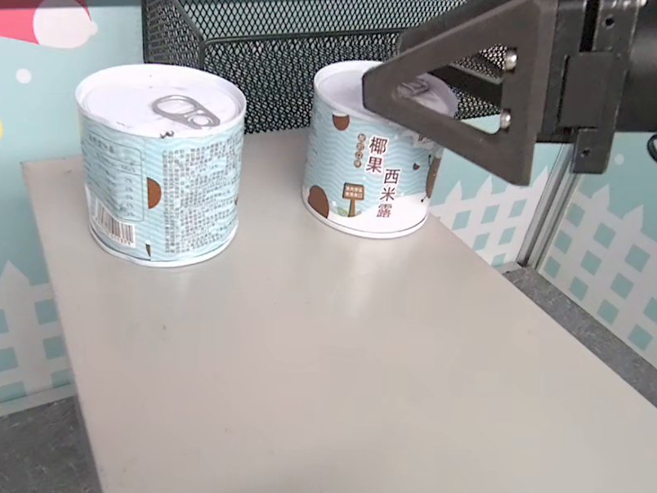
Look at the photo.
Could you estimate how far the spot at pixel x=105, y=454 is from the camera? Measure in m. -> 0.171 m
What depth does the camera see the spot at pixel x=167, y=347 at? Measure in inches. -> 8.4 in
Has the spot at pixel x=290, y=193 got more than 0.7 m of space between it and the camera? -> no
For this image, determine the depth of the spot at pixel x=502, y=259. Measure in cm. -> 99.5 cm
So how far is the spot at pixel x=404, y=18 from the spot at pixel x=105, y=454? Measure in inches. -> 21.4 in
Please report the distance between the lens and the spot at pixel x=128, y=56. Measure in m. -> 0.510 m
